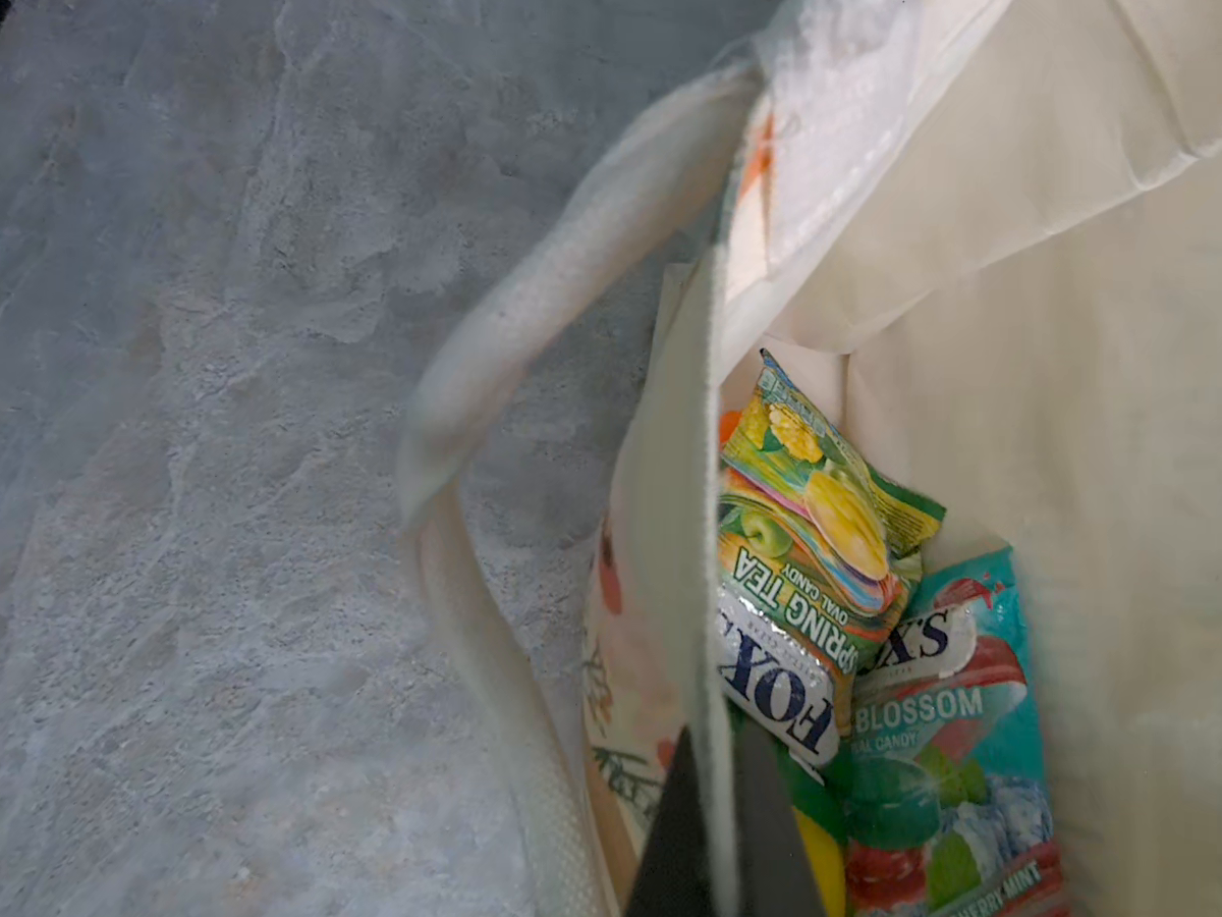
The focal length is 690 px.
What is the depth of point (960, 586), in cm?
28.3
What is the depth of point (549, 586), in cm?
34.6
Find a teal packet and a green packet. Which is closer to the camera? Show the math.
Teal packet: pixel (955, 883), depth ≈ 24.1 cm
Green packet: pixel (820, 531), depth ≈ 28.8 cm
Comparison: 24.1 < 28.8
Closer to the camera: teal packet
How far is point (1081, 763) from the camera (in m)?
0.241
